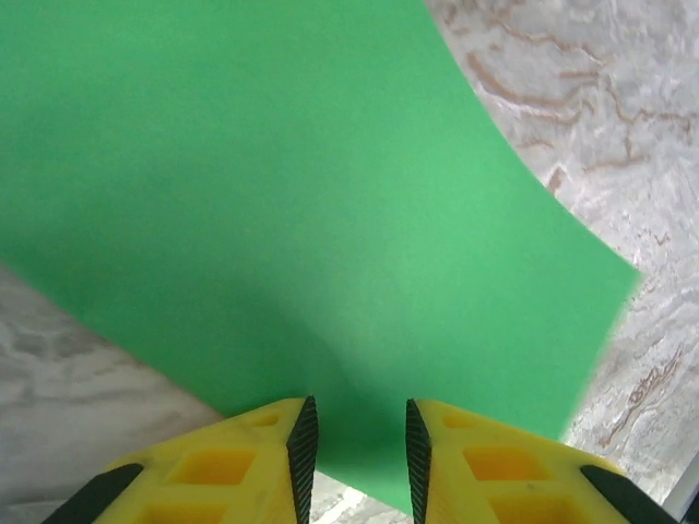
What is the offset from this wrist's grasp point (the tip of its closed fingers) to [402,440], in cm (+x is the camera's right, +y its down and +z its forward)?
(1.1, 1.1, 1.7)

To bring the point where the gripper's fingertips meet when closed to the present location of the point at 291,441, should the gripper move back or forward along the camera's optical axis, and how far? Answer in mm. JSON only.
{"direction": "back", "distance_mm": 24}

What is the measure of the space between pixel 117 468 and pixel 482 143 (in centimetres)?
10.5

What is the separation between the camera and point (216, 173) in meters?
0.076

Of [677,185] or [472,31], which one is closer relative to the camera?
[472,31]

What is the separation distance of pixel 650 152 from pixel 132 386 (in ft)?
0.627

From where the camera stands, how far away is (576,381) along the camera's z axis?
15.8 cm

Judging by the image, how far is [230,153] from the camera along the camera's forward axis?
3.04 inches

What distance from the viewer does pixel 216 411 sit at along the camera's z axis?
0.083 meters

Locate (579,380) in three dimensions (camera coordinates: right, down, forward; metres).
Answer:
(0.084, 0.044, 0.159)

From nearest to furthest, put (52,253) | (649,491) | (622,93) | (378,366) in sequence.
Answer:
1. (52,253)
2. (378,366)
3. (622,93)
4. (649,491)

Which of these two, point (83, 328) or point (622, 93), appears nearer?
point (83, 328)

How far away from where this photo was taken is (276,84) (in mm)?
80

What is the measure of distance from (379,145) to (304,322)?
0.042 m

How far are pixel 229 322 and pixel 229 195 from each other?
0.078 feet

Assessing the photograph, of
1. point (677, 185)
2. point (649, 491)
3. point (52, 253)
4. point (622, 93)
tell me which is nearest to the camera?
point (52, 253)

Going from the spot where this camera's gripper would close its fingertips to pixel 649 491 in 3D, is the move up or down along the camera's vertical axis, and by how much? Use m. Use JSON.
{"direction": "down", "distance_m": 0.081}

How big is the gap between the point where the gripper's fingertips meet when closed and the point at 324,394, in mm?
10

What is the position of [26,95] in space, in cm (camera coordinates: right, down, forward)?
(-4.7, -2.4, 6.0)

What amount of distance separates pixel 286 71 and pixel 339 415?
7.4 centimetres

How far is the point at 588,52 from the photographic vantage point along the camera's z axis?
0.135 metres

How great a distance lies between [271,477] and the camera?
0.194 ft

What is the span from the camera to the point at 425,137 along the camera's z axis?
0.333 ft

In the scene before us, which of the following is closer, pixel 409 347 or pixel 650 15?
pixel 409 347

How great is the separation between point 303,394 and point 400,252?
39 millimetres

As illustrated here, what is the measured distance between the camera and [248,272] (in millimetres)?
82

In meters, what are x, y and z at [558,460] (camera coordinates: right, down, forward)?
(0.030, 0.029, 0.063)
